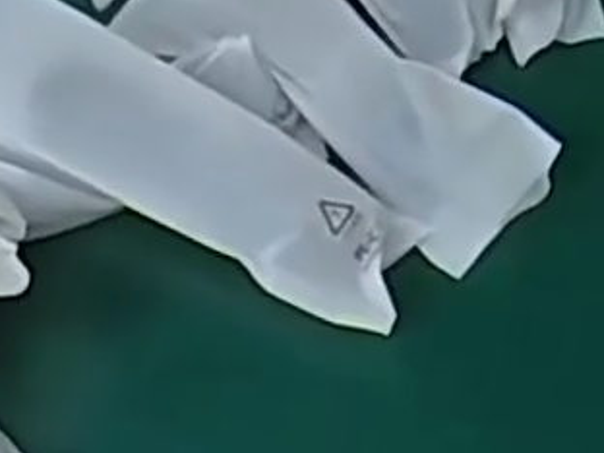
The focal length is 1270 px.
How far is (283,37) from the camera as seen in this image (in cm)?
42.6

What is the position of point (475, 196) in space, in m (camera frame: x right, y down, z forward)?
(0.055, -0.010, 0.404)

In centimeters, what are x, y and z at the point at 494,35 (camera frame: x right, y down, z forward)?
(6.5, -6.4, 42.9)

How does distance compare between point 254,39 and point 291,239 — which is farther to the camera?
point 254,39

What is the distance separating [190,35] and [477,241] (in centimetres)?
11.9

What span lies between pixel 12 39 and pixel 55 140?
32 millimetres

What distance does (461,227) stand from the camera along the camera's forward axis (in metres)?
0.405

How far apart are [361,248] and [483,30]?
3.56 inches

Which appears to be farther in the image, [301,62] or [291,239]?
[301,62]

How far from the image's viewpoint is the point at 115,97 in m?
0.396

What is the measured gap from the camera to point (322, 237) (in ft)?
1.280

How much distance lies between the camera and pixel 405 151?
40.6cm

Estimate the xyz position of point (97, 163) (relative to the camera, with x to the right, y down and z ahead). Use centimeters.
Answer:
(-6.1, -1.8, 39.5)

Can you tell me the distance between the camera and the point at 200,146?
0.393m

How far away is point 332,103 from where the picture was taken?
0.420 meters

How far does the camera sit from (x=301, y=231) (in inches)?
15.22

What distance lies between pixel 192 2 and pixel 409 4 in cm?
7.3

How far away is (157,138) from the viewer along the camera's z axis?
1.294ft

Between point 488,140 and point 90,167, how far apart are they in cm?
12.3
